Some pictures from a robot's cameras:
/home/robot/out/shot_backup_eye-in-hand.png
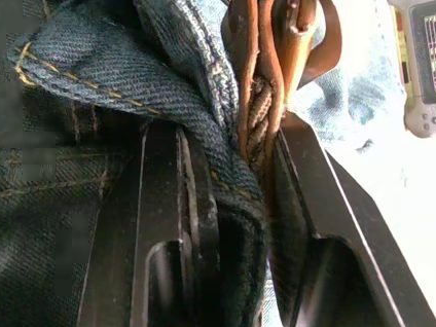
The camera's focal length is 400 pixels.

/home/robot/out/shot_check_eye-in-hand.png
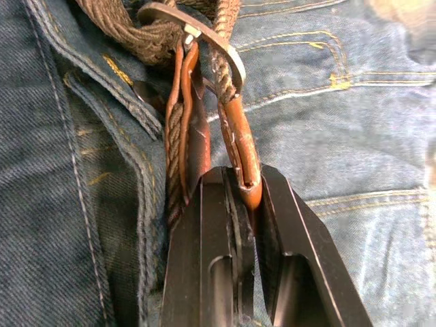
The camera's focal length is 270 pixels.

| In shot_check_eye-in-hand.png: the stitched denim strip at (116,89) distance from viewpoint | 3.6 in |
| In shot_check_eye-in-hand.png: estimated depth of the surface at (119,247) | 3.5 in |
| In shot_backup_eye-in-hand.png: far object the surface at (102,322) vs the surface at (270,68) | The surface at (270,68) |
